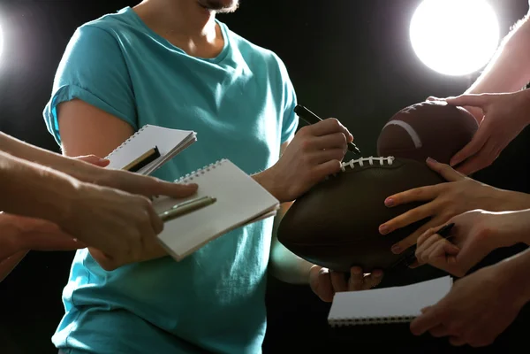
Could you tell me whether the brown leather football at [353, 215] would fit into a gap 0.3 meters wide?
Yes.

